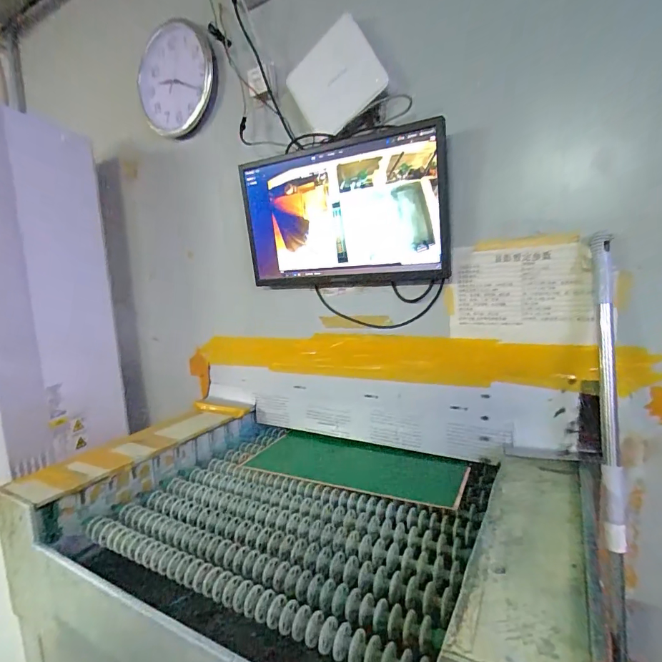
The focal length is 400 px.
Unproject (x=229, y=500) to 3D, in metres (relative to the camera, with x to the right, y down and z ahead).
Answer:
(-0.203, 0.341, 0.807)

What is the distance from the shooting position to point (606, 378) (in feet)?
2.23

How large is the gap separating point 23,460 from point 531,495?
1.15 metres

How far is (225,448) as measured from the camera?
41.20 inches

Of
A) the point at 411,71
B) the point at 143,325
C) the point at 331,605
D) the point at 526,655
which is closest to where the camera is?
the point at 526,655

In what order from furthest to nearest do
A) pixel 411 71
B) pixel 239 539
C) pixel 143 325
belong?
pixel 143 325 → pixel 411 71 → pixel 239 539

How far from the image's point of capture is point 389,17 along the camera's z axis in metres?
0.61

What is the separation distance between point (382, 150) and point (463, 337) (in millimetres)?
412

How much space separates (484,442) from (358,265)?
46.6 centimetres

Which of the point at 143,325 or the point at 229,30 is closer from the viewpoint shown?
the point at 229,30

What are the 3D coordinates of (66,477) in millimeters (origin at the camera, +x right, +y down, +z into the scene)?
(-514, 283, 779)

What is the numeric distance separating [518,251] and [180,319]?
94.7cm

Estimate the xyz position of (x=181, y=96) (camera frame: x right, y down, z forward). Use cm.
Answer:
(-38.0, -59.7, 102.4)

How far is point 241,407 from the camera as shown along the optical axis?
1.17 m

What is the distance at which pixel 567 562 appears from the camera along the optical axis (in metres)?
0.50

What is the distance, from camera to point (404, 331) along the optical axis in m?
0.92

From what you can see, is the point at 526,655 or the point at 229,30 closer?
the point at 526,655

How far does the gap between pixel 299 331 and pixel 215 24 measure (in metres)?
0.73

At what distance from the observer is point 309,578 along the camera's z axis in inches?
23.33

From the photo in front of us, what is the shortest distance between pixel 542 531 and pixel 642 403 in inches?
13.40

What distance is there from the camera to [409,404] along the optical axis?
928mm

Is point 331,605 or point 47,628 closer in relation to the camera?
point 331,605

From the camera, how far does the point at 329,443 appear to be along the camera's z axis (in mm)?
1029
